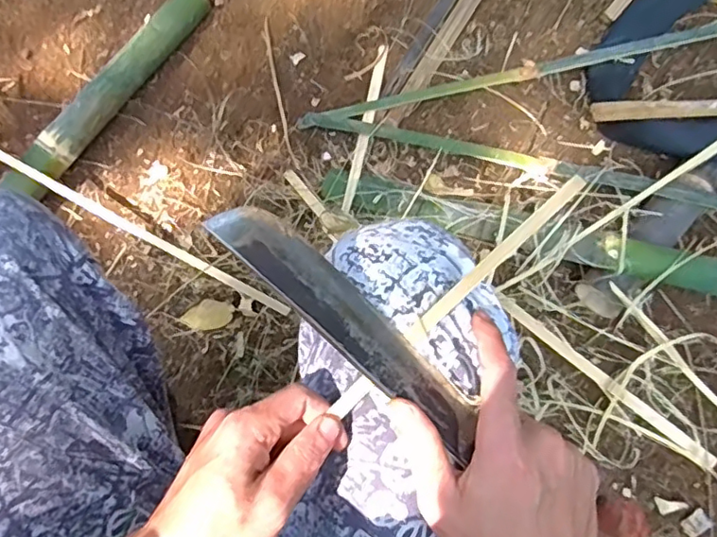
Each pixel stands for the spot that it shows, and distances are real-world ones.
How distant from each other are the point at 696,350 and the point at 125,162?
850 millimetres

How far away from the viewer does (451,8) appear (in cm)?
90.8

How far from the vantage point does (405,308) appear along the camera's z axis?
36.0 centimetres

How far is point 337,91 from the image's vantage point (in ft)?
2.968

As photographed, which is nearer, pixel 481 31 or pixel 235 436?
pixel 235 436

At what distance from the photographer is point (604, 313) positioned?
0.796 metres

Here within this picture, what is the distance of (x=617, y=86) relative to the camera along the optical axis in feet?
2.881

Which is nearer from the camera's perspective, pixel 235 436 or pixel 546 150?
pixel 235 436

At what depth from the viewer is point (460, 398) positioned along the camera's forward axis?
36.7 cm

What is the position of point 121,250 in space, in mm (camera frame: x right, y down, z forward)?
(-343, -27, 832)

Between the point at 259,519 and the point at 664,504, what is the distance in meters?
0.619

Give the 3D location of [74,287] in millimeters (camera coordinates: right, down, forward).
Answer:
(-202, 14, 408)

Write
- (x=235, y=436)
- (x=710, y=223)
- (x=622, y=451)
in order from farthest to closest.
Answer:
(x=710, y=223) → (x=622, y=451) → (x=235, y=436)

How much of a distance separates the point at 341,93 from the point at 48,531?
0.705m

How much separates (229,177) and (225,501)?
62.4 centimetres

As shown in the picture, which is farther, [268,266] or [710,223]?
[710,223]

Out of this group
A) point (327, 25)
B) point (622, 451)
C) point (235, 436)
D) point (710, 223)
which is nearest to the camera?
point (235, 436)

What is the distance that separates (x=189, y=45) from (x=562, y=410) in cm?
77.8

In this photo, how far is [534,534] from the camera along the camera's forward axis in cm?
31.8

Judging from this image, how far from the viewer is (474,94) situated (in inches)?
35.34

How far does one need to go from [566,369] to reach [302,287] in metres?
0.569

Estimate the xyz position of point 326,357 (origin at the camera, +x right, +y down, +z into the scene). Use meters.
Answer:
(-0.021, 0.058, 0.384)

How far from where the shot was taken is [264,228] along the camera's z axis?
326 millimetres
